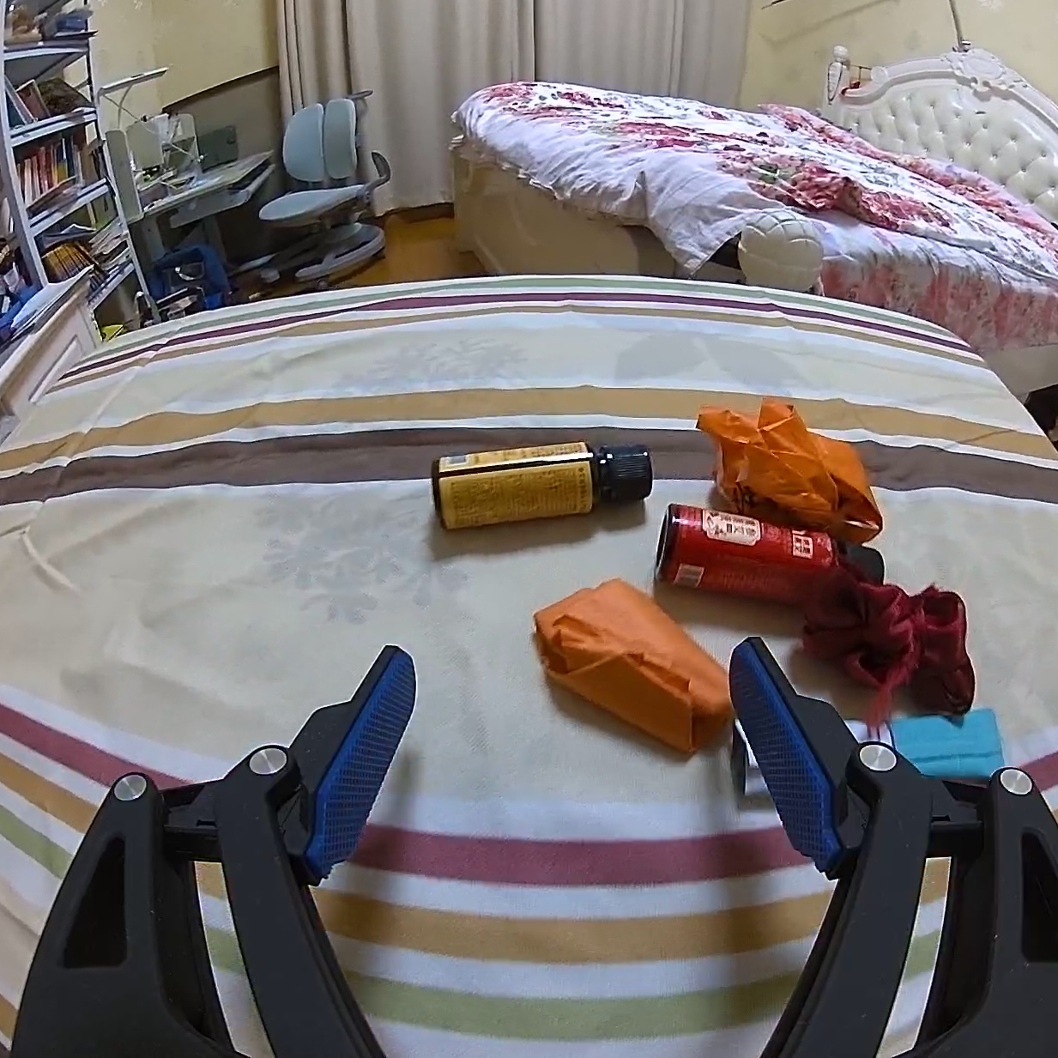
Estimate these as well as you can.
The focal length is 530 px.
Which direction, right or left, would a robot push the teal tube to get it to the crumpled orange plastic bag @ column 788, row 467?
Left
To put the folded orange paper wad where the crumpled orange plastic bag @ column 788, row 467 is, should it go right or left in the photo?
Right
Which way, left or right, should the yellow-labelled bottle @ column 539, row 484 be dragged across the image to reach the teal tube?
Right
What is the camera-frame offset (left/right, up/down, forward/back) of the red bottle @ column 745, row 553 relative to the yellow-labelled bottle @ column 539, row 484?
Right: 59 millimetres, down: 20 millimetres, back: 23 millimetres
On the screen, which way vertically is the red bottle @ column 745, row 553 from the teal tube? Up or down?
Up
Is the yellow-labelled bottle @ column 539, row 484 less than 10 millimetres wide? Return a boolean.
False
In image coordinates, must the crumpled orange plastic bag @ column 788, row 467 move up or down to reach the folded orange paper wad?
Down
